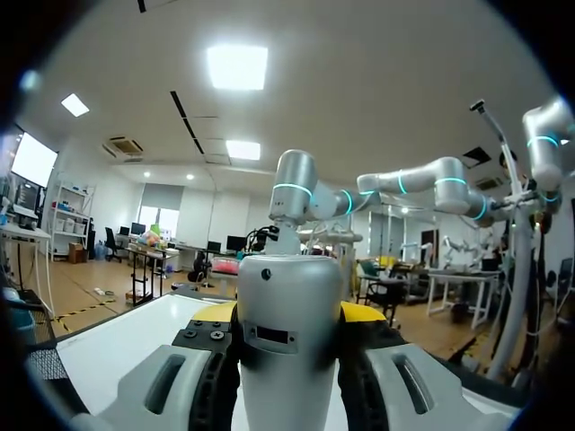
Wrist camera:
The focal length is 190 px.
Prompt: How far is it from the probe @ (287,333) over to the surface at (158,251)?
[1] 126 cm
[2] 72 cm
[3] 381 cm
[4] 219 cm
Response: [4] 219 cm

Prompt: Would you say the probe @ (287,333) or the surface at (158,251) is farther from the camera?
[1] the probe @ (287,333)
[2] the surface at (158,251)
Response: [2] the surface at (158,251)

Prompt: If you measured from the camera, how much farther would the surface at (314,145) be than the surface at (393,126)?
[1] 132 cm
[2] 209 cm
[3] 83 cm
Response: [3] 83 cm

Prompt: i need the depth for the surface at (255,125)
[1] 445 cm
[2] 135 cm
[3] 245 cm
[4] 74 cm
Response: [3] 245 cm

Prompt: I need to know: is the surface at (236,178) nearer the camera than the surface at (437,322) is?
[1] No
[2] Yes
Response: [1] No

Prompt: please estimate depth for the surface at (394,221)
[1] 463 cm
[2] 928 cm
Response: [1] 463 cm

